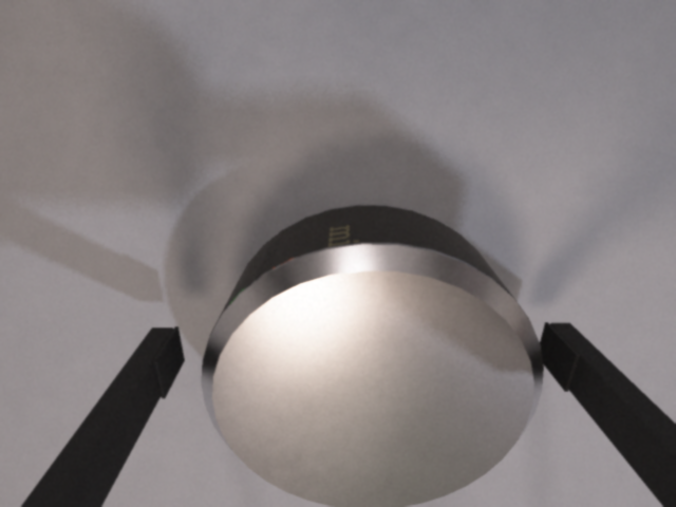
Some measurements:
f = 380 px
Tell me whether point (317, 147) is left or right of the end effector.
left
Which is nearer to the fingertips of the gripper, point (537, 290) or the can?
can
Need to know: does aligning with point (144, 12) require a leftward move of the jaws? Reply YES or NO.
YES
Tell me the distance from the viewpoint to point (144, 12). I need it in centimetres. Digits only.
8.8
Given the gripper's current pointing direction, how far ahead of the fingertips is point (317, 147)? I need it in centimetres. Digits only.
1.6
